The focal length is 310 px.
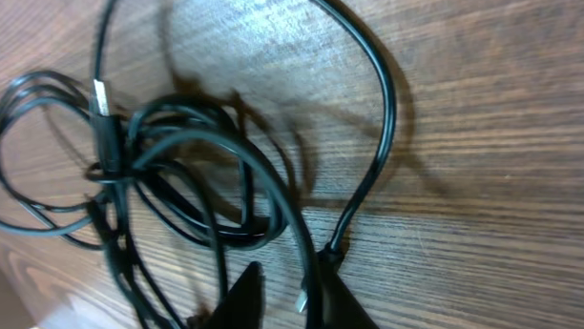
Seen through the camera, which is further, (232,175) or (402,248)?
(232,175)

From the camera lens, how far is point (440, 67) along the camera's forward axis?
7.8 centimetres

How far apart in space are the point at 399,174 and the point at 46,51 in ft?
0.662

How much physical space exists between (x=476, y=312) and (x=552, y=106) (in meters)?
0.069

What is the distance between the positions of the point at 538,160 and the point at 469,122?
18mm

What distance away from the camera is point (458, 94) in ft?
0.257

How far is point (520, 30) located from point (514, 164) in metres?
0.032

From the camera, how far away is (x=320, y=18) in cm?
8.8

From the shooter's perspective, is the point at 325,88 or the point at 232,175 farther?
the point at 232,175

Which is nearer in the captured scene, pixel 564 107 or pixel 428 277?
pixel 564 107

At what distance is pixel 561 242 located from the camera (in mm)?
80

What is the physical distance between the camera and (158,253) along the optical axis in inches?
8.01

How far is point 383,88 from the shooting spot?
84mm

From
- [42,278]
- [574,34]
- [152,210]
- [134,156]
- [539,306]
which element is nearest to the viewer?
[574,34]

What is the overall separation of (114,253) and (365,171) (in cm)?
11.1

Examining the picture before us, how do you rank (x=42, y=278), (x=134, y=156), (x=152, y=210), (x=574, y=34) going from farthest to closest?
(x=42, y=278) > (x=152, y=210) > (x=134, y=156) > (x=574, y=34)

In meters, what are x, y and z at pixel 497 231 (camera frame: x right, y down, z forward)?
(0.058, 0.019, 0.087)

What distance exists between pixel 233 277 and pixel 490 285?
0.396 ft

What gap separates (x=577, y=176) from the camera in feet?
0.238

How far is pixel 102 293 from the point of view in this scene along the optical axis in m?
0.306

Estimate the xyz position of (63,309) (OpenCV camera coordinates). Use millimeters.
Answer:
(-327, 208, 439)

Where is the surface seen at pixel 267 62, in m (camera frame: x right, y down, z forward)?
(-0.008, -0.034, 0.103)

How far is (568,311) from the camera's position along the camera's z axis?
8.6 cm
